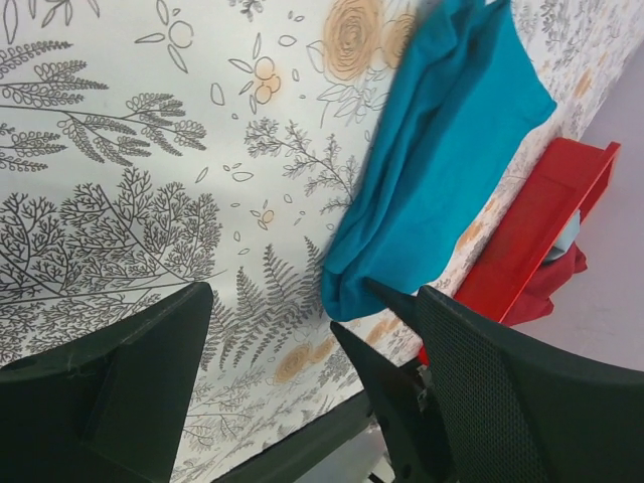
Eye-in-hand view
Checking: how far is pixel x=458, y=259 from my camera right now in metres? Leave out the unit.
0.527
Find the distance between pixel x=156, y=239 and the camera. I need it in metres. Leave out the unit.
0.158
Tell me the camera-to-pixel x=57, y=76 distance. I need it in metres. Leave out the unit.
0.106
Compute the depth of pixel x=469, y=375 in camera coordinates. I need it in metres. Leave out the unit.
0.097
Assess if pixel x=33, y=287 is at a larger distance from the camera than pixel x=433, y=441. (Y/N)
N
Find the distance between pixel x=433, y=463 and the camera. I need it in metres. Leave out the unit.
0.218
